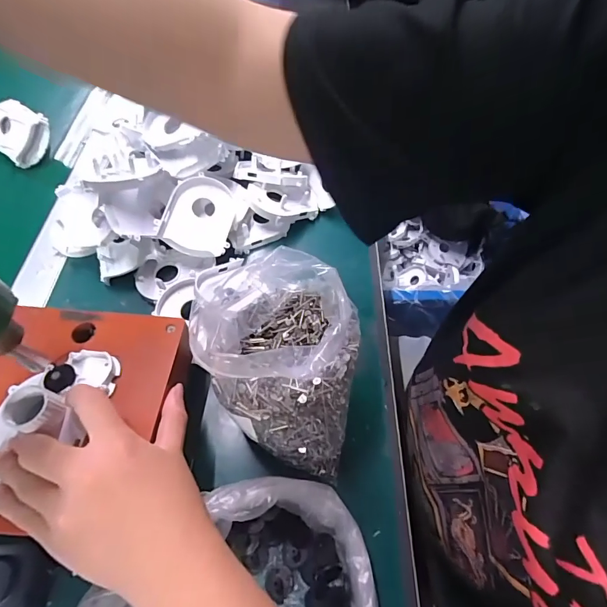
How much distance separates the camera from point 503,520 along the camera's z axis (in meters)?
0.231

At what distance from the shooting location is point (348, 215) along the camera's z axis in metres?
0.249

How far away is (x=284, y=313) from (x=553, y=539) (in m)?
0.213

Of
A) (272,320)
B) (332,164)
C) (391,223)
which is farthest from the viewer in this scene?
(272,320)

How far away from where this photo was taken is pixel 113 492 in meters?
0.233

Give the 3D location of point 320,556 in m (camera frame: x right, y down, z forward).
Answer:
(0.015, 0.186, 0.307)

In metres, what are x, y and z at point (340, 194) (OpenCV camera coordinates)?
(0.024, -0.070, 0.238)

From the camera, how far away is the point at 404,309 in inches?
24.81

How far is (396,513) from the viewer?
1.061 feet

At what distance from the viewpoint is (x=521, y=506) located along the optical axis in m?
0.212

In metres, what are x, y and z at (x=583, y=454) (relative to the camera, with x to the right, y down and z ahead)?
(0.133, 0.071, 0.182)

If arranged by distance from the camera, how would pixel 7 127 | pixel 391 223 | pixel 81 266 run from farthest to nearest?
pixel 7 127 > pixel 81 266 > pixel 391 223

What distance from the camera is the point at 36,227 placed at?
2.033ft

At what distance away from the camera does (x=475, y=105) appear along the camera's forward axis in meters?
0.186

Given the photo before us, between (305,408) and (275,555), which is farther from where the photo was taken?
(275,555)

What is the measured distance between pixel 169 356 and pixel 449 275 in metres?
0.645

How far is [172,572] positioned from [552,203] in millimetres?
283

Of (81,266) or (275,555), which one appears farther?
(81,266)

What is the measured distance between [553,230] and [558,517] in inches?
5.62

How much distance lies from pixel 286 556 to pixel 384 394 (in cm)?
14.9

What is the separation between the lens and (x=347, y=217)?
0.249m

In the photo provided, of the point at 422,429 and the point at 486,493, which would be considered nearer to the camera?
the point at 486,493

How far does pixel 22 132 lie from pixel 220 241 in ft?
1.005
